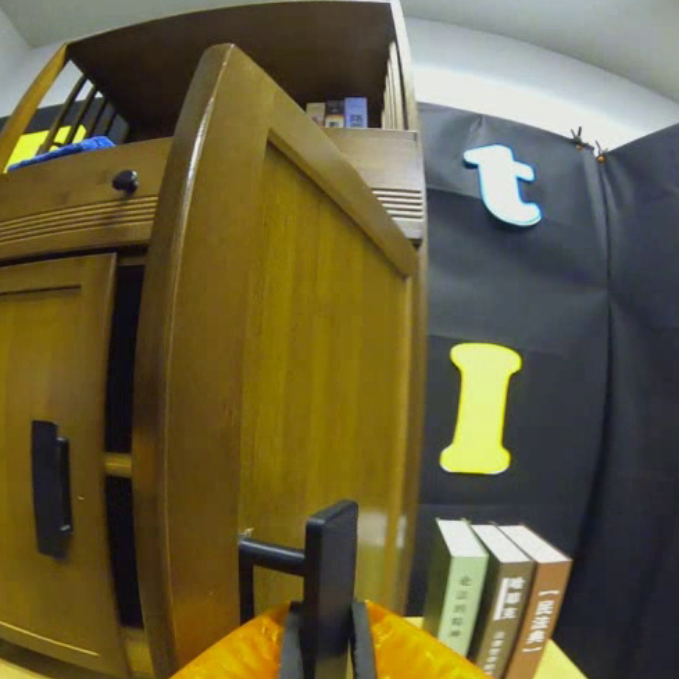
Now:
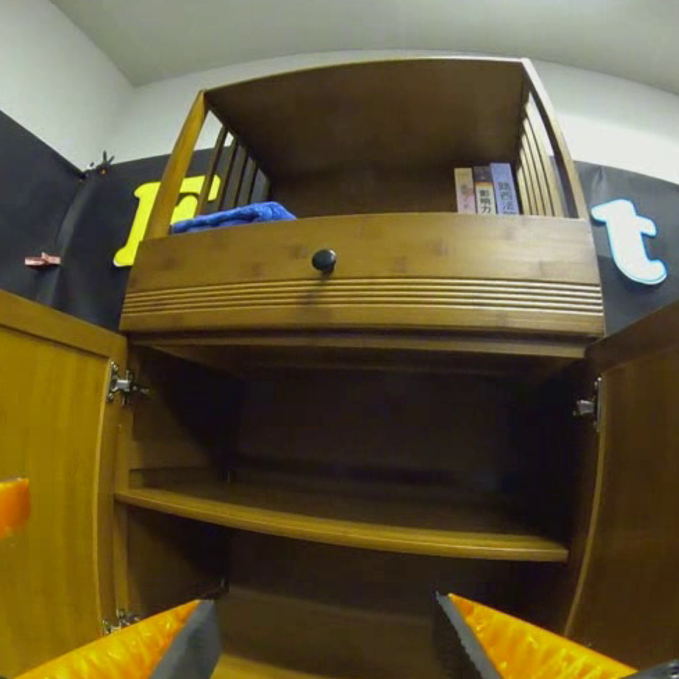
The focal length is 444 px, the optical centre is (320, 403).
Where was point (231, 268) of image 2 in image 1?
[43, 199]
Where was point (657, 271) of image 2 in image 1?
[531, 214]
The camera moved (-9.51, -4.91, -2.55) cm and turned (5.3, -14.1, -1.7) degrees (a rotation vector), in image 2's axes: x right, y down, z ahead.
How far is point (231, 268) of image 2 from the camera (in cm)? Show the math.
In image 1: (43, 199)
Lens distortion: too large to triangulate
Depth by eye ≈ 48.9 cm
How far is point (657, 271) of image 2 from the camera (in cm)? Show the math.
In image 1: (531, 214)
Lens distortion: too large to triangulate
Depth by eye ≈ 82.8 cm
